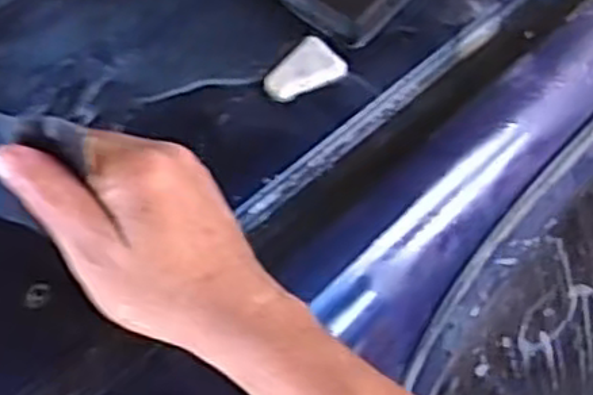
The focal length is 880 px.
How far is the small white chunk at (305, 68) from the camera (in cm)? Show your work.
Edges: (273, 99), (329, 45)
Actual span ≈ 4.8 cm
Span in the image = √((329 - 273)² + (99 - 45)²) = 78 px
Distance = focal length · actual span / span in the image = 880 · 4.8 / 78 = 54.2 cm
